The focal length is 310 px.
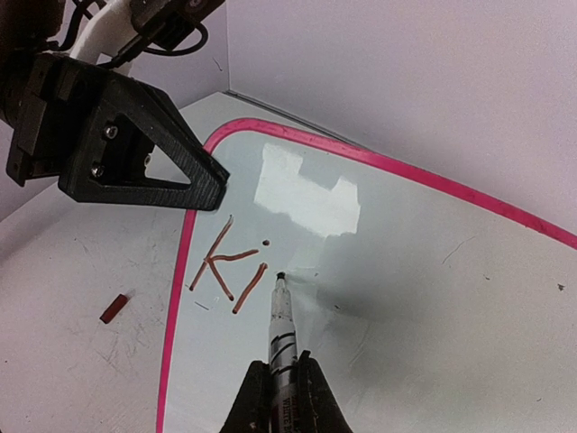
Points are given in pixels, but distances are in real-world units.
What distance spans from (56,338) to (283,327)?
351mm

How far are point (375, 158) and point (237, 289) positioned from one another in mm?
90

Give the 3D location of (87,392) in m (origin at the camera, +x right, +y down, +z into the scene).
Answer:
(-0.211, 0.192, 0.257)

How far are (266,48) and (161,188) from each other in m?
0.610

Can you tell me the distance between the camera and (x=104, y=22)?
0.396 feet

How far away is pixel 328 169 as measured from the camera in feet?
0.427

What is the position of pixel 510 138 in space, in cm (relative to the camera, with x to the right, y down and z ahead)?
(36.9, -12.6, 39.5)

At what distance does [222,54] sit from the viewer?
70.8 centimetres

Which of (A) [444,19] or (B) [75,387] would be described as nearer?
(B) [75,387]

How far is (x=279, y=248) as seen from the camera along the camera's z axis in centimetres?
14.2

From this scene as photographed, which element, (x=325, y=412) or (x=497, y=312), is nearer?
(x=325, y=412)

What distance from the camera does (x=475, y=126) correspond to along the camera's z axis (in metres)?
0.430

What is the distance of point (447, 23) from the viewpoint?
0.362 metres

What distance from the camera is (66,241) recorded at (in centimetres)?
39.6

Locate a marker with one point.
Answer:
(281, 325)

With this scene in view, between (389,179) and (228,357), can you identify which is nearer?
(389,179)

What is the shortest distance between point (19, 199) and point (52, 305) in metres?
0.275

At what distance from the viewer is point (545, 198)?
394mm
